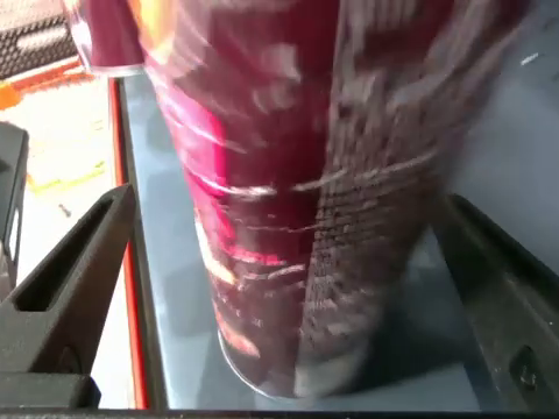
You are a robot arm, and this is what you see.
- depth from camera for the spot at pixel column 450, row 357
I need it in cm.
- 17.1 centimeters.
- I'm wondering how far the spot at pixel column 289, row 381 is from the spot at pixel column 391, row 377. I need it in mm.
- 52 millimeters.
